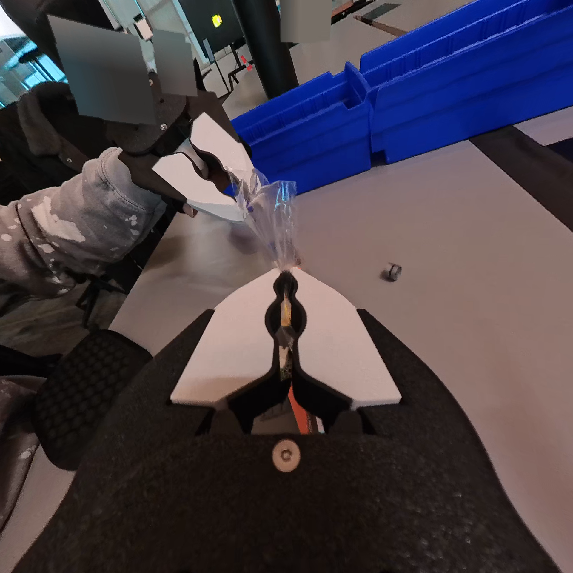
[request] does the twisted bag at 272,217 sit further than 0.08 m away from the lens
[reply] Yes
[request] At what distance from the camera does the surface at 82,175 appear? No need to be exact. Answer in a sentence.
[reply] The distance from the camera to the surface at 82,175 is 0.29 m.
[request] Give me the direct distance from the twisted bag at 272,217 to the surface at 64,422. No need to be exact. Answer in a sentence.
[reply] The distance from the twisted bag at 272,217 to the surface at 64,422 is 0.32 m.
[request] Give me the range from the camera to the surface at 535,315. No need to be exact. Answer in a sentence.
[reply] Measured from the camera, the surface at 535,315 is 0.17 m away.
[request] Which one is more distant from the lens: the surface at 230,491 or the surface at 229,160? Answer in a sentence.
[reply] Of the surface at 230,491 and the surface at 229,160, the one with the larger depth is the surface at 229,160.
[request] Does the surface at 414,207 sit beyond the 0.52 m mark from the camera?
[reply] No
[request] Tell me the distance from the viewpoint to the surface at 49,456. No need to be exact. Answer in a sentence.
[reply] The camera is separated from the surface at 49,456 by 0.24 m.
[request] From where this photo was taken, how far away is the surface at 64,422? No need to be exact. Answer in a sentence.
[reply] From where the picture was taken, the surface at 64,422 is about 0.26 m away.
